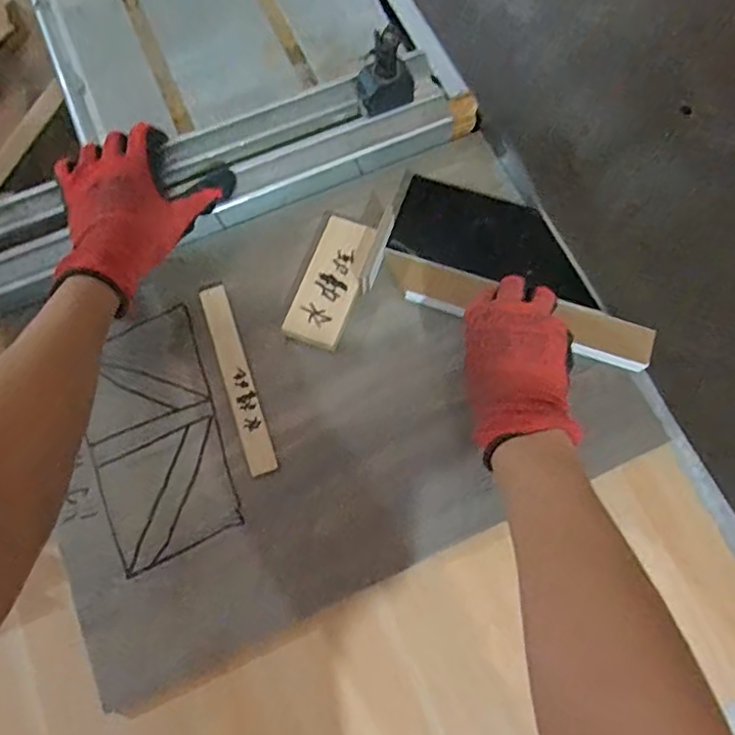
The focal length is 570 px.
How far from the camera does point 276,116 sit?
54.3 cm

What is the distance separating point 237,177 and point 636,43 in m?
0.460

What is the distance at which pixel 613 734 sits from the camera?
0.234m

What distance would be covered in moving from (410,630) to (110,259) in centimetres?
38.3

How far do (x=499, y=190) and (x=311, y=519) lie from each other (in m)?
0.362

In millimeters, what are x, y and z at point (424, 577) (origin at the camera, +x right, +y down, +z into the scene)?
(47, 171, 466)

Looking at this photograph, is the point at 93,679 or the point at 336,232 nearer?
the point at 93,679

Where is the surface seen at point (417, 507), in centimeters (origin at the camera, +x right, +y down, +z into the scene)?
(4.2, 11.7, 47.7)

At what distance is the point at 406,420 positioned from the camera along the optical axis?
0.492 m

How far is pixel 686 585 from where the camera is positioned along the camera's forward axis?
472 millimetres

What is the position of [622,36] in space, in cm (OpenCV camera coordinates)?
(28.0, -36.4, 62.7)

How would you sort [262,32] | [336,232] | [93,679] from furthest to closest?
[262,32], [336,232], [93,679]

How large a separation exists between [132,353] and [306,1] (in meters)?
0.474

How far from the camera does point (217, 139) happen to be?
534 millimetres

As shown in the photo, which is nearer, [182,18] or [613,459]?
[613,459]

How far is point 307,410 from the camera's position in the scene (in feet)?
1.629

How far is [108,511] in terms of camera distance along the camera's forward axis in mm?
481

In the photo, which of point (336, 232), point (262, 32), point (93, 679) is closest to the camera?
point (93, 679)

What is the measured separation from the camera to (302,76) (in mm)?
662

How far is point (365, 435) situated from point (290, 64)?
0.453m

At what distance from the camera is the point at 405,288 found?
1.744 feet

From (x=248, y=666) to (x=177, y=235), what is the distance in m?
0.364

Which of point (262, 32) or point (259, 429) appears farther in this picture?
point (262, 32)
